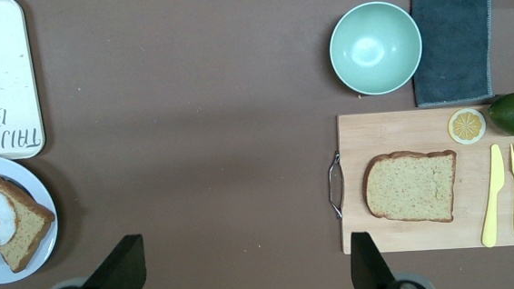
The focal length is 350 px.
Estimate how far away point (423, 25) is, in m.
0.55
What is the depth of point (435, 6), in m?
0.54
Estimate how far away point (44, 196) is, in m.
0.56
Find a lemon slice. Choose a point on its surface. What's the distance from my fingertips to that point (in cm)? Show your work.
Where the fingertips would meet: pixel (248, 238), depth ≈ 16.4 cm
Lemon slice: pixel (468, 125), depth ≈ 55.7 cm
Ahead = object depth - fingertip depth = 55.7 - 16.4 = 39.3 cm
Right of the fingertips ≈ 32.5 cm
Down from the fingertips ≈ -3.5 cm
Distance = √(ahead² + right² + down²) = √(39.3² + 32.5² + (-3.5)²) = 51.1 cm
